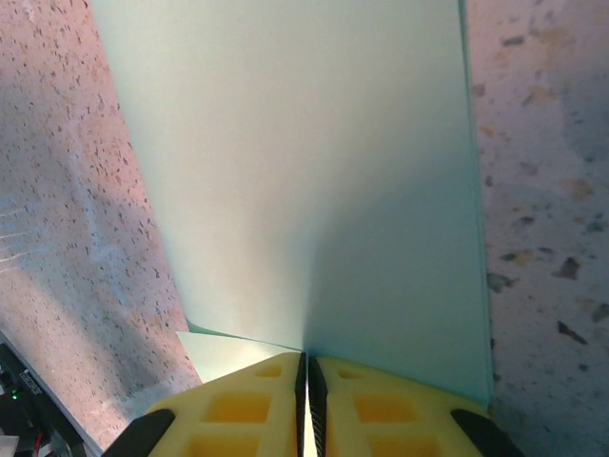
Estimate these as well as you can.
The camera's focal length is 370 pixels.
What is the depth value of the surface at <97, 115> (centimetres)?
It's 12.3 centimetres away.

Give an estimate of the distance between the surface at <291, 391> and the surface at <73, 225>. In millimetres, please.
roughly 148 millimetres

